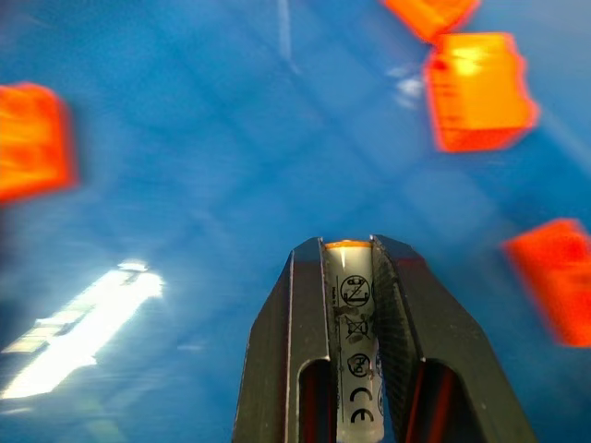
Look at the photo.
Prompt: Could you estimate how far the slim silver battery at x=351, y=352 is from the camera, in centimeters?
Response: Around 8.7 centimeters

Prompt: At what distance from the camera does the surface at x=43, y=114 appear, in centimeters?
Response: Around 11.8 centimeters

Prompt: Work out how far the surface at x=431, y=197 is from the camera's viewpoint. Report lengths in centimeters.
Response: Around 12.2 centimeters

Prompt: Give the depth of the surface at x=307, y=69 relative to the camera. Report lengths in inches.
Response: Around 5.3 inches

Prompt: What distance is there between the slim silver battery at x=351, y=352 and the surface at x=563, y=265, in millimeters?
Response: Around 71 millimeters

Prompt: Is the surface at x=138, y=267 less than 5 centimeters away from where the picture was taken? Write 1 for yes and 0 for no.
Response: 0

